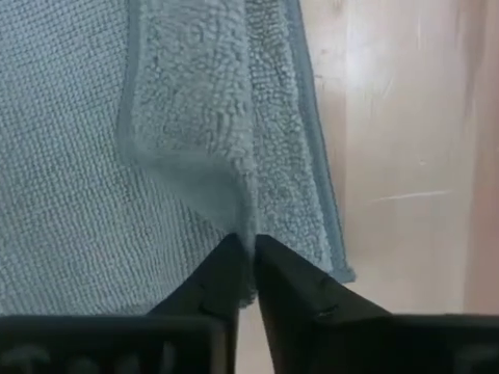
sideways and up-down TCP shift to the nubby grey towel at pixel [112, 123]: 2 inches to the left; 1 inch up.
